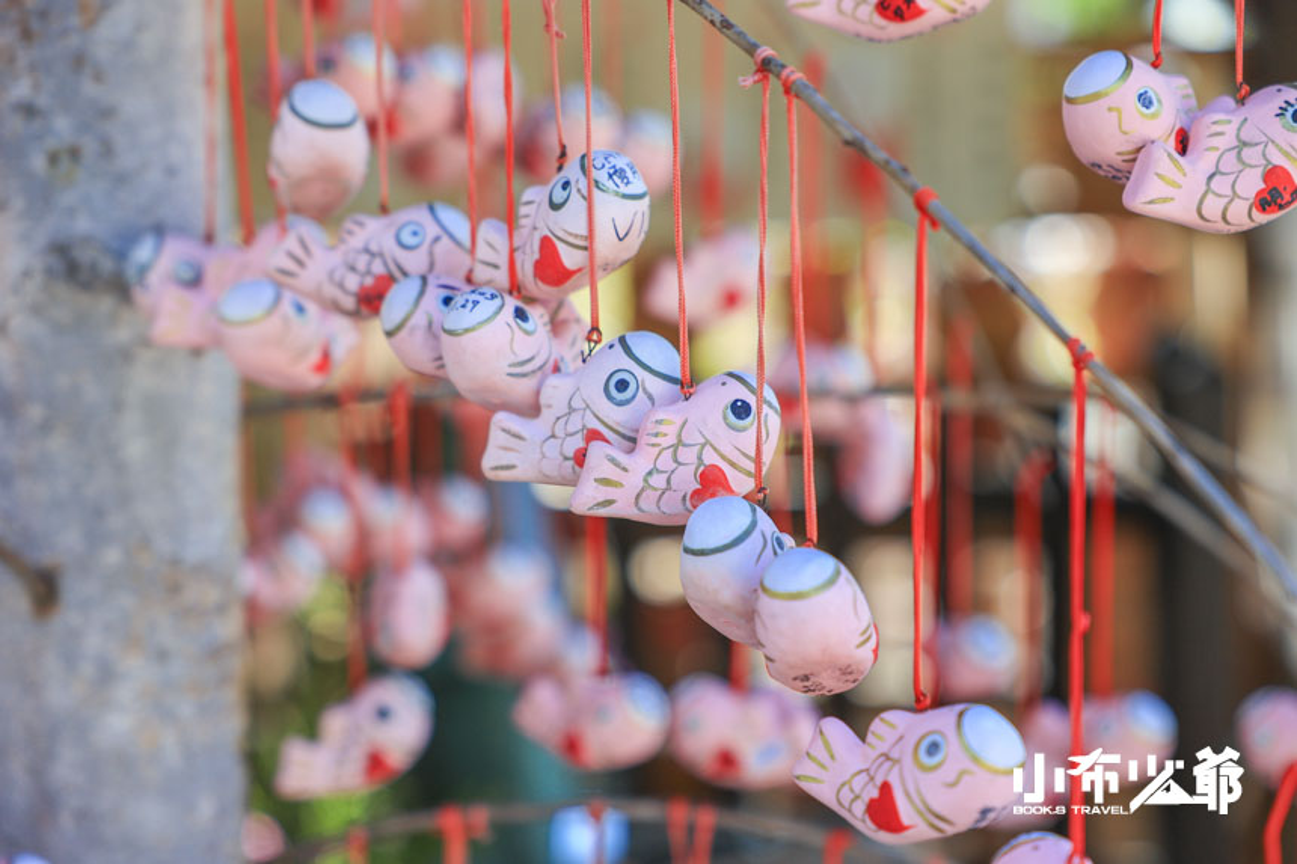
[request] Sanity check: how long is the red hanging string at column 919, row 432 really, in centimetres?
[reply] 12.6
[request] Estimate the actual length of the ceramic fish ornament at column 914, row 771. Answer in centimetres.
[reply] 5.5
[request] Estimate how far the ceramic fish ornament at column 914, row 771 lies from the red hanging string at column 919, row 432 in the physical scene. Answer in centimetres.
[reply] 8.4
